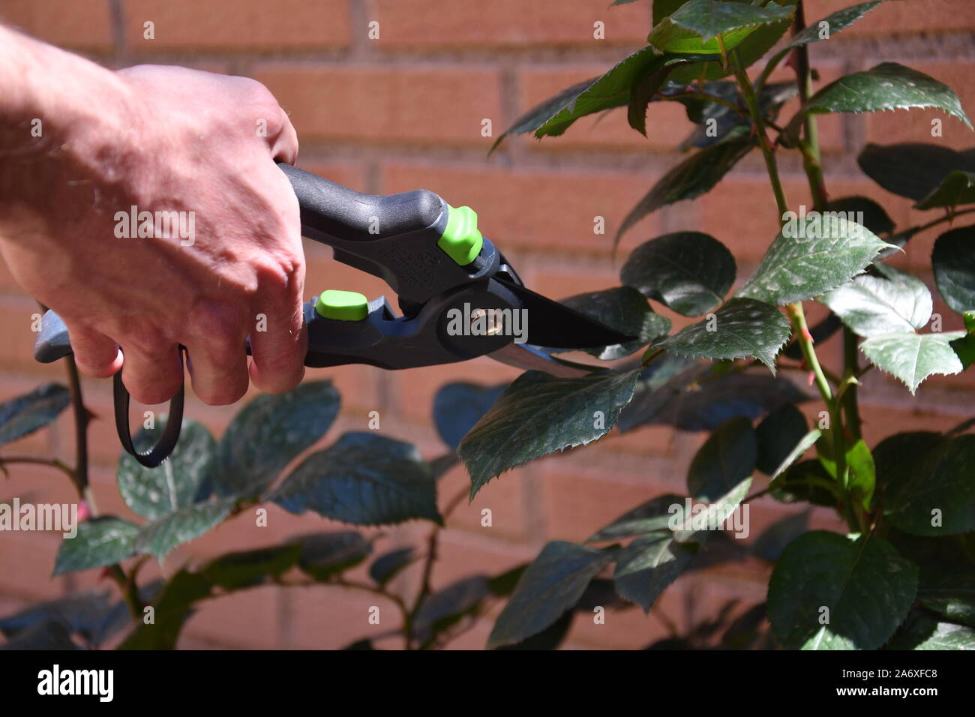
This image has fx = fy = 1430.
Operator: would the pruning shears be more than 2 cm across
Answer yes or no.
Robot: yes
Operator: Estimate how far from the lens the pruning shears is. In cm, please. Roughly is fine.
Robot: 50 cm
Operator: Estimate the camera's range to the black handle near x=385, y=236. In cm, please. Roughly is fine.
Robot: 48 cm
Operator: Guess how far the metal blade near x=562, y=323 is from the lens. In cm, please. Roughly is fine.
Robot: 51 cm
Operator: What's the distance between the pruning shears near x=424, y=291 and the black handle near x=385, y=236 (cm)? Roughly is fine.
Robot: 3 cm
